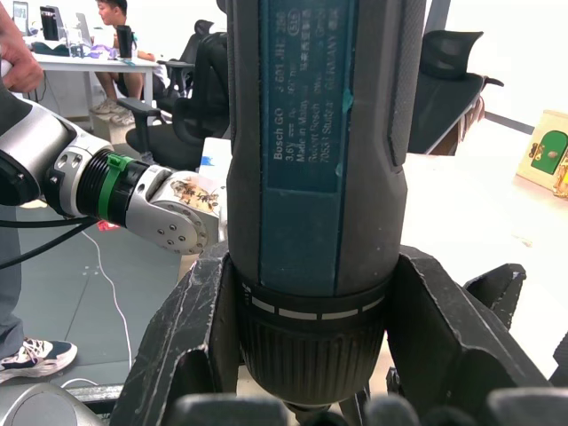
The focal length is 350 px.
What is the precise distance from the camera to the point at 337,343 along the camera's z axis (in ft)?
0.245

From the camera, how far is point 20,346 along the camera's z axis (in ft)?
3.059

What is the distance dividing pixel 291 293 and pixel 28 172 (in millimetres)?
268

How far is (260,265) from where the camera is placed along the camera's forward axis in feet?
0.229

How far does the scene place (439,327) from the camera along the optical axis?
0.198 feet

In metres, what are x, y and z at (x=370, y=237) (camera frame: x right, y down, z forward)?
(0.016, 0.005, 0.066)

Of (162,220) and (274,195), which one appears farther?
(162,220)

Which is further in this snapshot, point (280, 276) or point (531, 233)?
point (531, 233)

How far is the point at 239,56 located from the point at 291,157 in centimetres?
2.0

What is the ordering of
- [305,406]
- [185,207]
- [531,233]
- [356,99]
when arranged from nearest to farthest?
[356,99], [305,406], [185,207], [531,233]

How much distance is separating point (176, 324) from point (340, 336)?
3.4 centimetres

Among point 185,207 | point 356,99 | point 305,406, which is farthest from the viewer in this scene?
point 185,207

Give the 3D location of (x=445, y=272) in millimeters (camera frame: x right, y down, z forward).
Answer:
(32, 13, 71)

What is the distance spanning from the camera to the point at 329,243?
6.5 centimetres

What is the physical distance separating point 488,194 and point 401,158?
0.597m

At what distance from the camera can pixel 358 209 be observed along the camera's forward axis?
6.4cm

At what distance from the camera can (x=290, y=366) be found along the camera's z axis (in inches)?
3.08

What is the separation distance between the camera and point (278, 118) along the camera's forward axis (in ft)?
0.202

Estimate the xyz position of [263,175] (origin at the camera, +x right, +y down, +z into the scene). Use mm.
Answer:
(-4, -6, 64)

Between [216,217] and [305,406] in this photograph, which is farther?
[216,217]

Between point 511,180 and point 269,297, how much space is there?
73.0cm

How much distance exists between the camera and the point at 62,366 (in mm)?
961

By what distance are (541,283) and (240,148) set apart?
0.404 m
